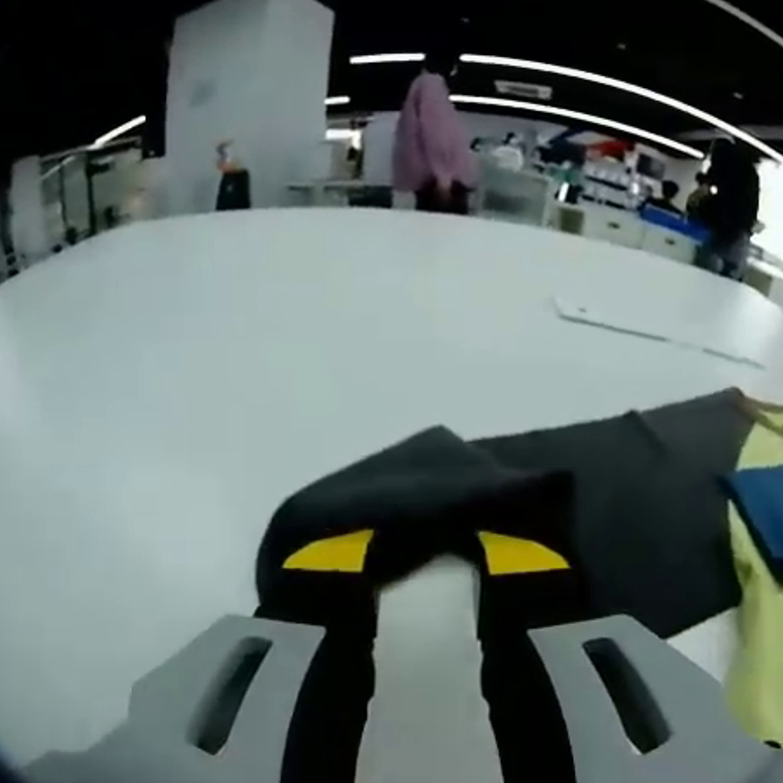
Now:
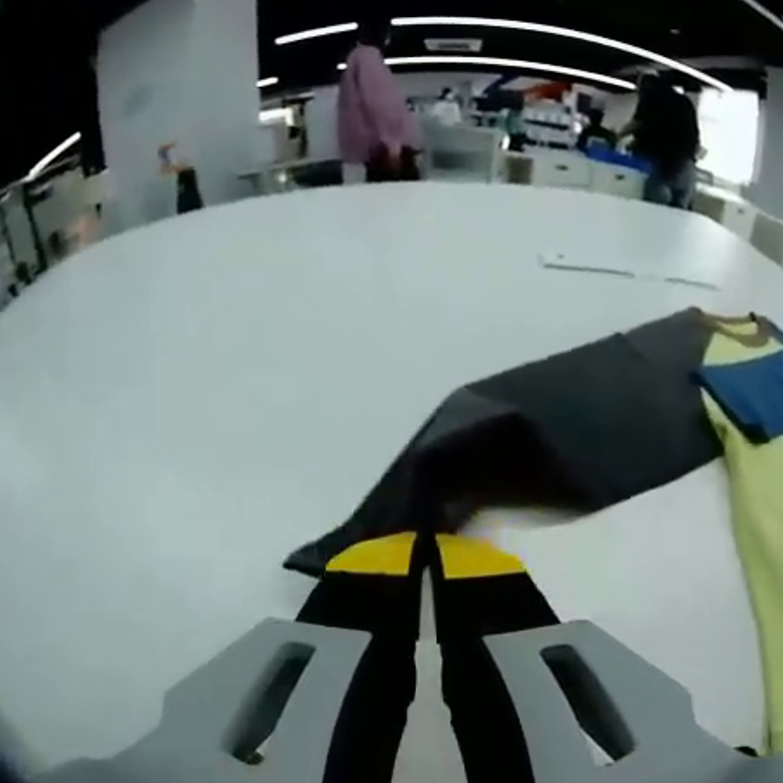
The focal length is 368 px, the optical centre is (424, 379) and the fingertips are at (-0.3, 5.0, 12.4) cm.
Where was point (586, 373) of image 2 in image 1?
[588, 461]
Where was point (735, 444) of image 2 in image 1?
[759, 589]
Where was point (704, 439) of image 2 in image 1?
[722, 578]
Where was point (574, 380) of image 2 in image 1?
[572, 468]
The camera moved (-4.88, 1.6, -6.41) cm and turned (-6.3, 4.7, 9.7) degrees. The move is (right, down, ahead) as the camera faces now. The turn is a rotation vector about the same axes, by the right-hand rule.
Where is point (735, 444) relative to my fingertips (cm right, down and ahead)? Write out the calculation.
Match in image 1: (759, 589)
Lens distortion: too large to triangulate
Estimated depth ≈ 18.1 cm
Right of the camera ≈ 21.3 cm
Down from the camera ≈ 4.5 cm
Offset = (right, down, depth) - fingertips = (21.3, 4.5, 18.1) - (-0.3, 5.0, 12.4) = (21.6, -0.5, 5.7) cm
Would closing now pinch that exact spot? no
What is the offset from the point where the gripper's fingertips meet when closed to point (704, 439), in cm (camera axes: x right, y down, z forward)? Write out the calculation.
Match in image 1: (722, 578)
Lens distortion: too large to triangulate
Estimated depth ≈ 19.7 cm
Right of the camera ≈ 19.3 cm
Down from the camera ≈ 4.1 cm
Offset = (right, down, depth) - fingertips = (19.3, 4.1, 19.7) - (-0.3, 5.0, 12.4) = (19.6, -0.9, 7.3) cm
Would closing now pinch that exact spot? no
